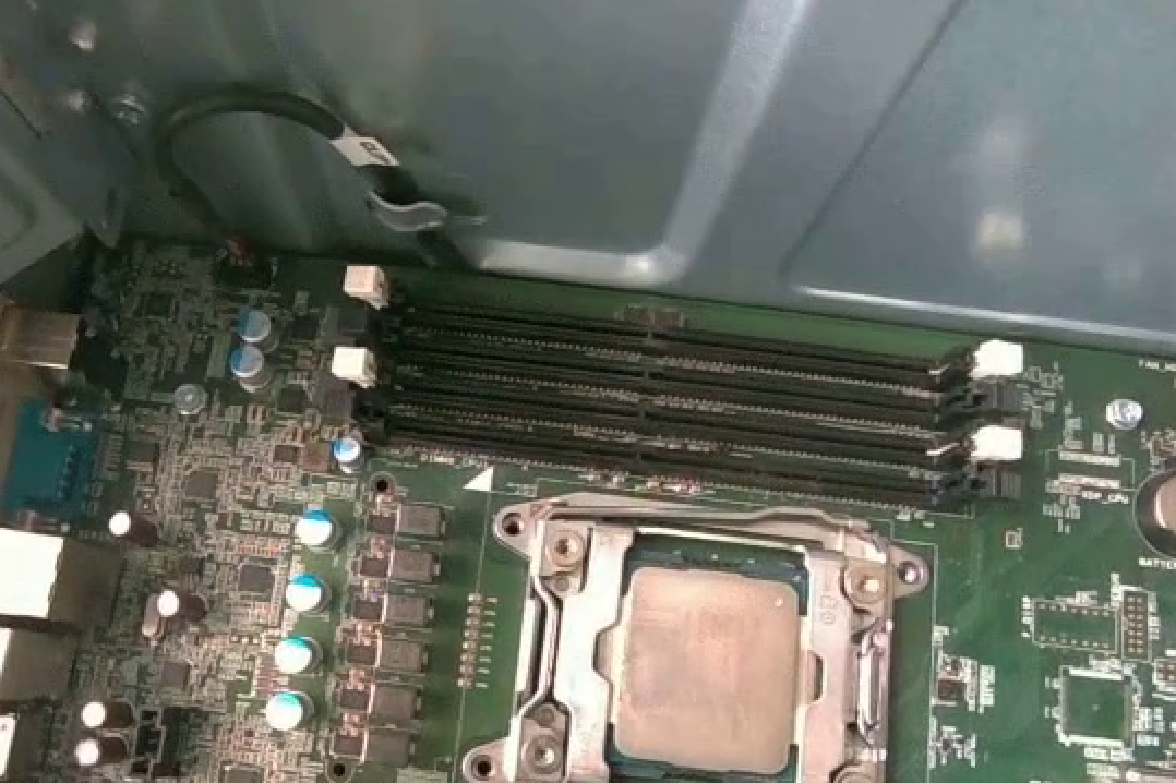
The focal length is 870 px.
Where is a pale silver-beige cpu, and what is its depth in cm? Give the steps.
Pixel: (701, 670)
Opposite edges: (694, 767), (711, 572)
Size in pixels = sqrt((711 - 694)^2 + (767 - 572)^2) = 196 px
Real size ≈ 4.3 cm
Distance = focal length * real size / size in pixels = 870 * 4.3 / 196 = 19.1 cm
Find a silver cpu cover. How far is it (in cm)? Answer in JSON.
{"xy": [570, 690], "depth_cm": 19.1}
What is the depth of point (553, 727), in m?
0.19
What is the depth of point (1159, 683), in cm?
20.0
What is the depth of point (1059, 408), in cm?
21.2
